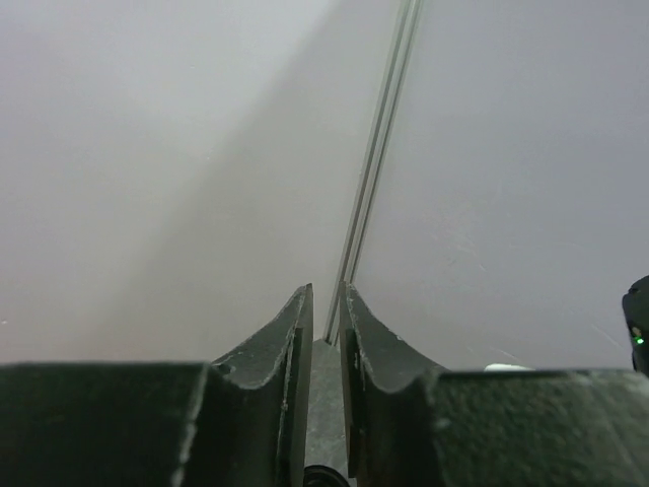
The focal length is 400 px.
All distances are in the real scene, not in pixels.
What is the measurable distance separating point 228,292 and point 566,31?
2.117ft

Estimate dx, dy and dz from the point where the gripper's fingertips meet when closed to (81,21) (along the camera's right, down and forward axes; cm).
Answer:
(-24.9, -24.3, 24.6)

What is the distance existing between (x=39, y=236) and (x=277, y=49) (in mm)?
390

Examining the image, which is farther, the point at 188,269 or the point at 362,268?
the point at 362,268

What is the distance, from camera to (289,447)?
6.9 centimetres

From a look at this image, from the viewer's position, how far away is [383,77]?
744mm

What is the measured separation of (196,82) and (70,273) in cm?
28.0

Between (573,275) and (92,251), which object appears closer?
(92,251)

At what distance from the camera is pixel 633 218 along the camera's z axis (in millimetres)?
534

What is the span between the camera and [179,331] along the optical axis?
2.036 feet

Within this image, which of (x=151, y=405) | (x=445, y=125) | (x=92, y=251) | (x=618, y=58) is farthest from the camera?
(x=445, y=125)

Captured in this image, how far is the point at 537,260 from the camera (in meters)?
0.621

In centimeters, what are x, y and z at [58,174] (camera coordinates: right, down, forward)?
(-29.5, -7.7, 42.6)

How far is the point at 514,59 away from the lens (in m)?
0.610

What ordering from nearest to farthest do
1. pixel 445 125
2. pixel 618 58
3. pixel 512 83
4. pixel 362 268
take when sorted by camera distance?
pixel 618 58 < pixel 512 83 < pixel 445 125 < pixel 362 268

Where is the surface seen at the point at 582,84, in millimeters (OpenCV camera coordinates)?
(357, -227, 556)

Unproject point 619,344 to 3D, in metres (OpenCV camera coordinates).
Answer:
(0.413, 0.142, 0.561)

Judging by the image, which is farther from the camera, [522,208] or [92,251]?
[522,208]

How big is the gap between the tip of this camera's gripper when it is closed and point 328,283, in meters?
0.715

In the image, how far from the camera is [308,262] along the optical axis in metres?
0.786

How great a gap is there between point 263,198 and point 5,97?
1.122ft

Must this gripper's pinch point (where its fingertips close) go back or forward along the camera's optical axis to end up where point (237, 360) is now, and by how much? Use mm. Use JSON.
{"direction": "back", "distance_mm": 69}

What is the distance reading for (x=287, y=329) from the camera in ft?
0.325

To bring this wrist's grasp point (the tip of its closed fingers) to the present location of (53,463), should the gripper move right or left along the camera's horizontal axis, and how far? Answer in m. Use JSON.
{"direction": "left", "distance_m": 0.019}

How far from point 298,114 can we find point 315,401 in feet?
1.618

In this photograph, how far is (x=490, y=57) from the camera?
2.079 ft

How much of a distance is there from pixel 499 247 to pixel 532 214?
7.4cm
